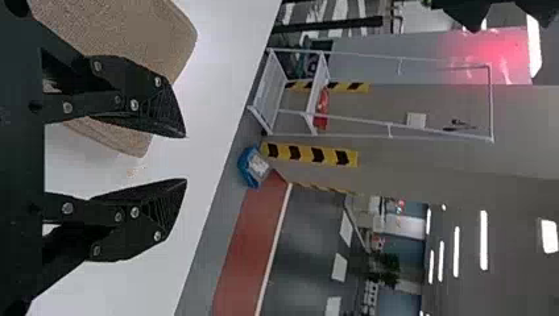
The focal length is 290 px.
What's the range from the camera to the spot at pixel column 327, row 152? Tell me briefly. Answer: I'd estimate 2.18 m.
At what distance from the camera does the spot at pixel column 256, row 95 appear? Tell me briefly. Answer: It's about 2.08 m away.
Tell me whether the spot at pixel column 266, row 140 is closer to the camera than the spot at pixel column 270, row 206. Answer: Yes.
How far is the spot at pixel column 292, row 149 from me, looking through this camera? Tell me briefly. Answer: It's 2.29 m away.
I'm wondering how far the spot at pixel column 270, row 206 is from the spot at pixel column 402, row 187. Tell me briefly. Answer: Somewhere around 1.20 m.
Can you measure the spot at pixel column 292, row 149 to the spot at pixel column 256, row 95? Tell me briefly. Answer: About 0.51 m apart.
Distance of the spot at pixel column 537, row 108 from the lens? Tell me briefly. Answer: The depth is 1.83 m.
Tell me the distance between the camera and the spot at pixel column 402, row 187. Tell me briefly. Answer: Close to 2.33 m.
